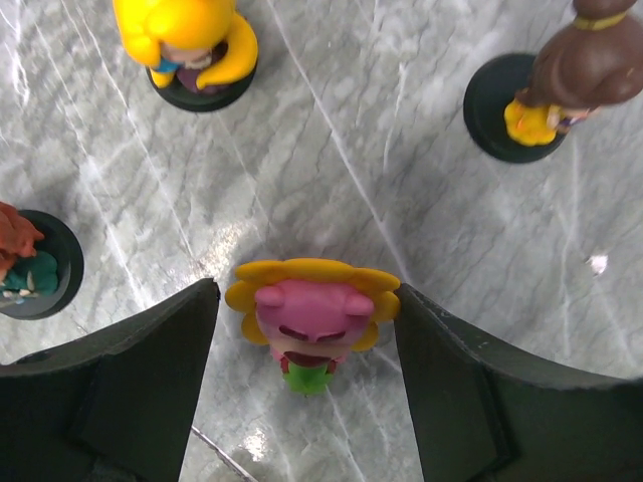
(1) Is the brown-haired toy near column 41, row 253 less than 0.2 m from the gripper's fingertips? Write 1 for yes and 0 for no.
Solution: 1
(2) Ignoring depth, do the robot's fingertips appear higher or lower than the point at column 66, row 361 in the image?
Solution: Higher
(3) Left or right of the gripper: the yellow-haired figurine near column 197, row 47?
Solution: Left
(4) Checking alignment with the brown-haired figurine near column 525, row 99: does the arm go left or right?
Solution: Right
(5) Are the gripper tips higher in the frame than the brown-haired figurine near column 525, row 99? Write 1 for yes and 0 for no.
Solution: 0
